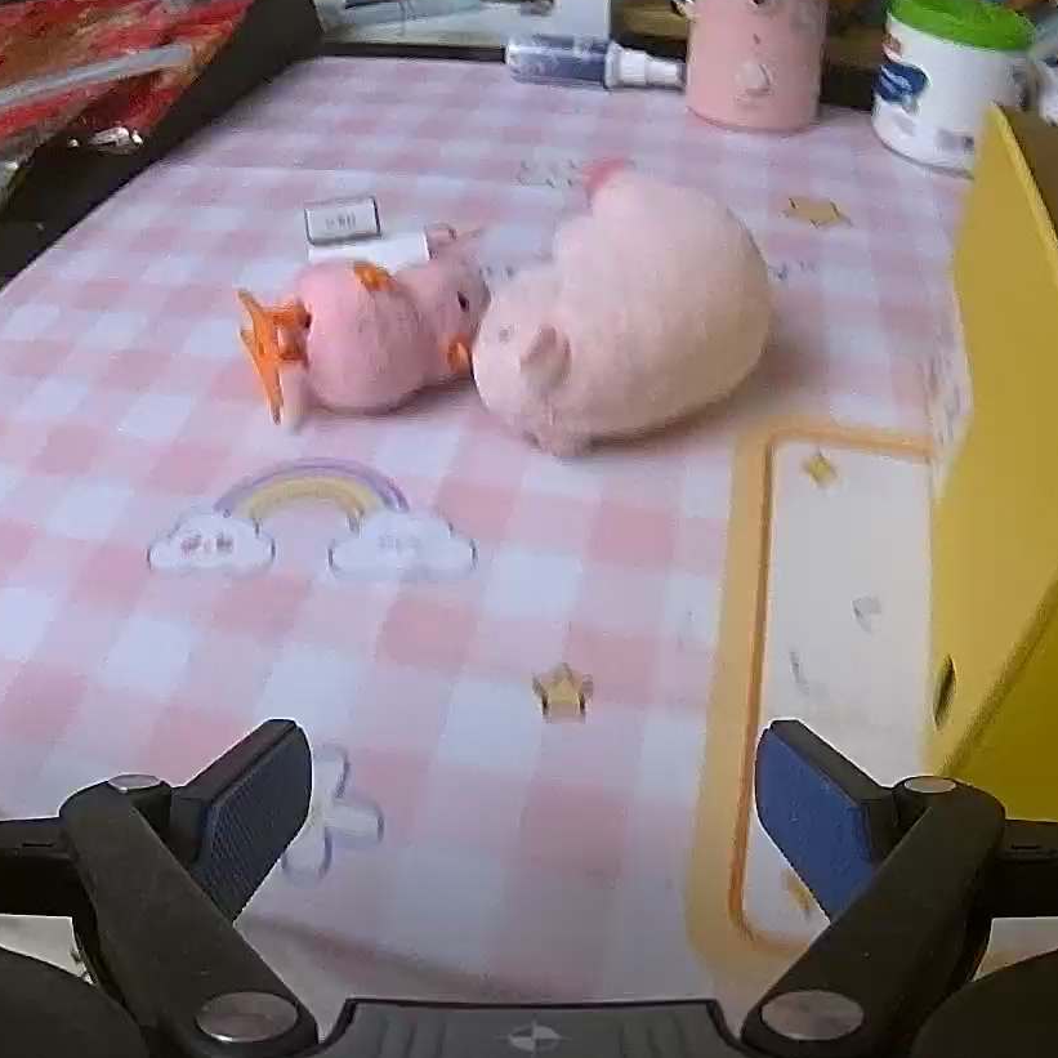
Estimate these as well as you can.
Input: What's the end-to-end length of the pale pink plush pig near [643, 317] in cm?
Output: Approx. 10.2 centimeters.
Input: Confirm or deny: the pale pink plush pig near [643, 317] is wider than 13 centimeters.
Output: No.
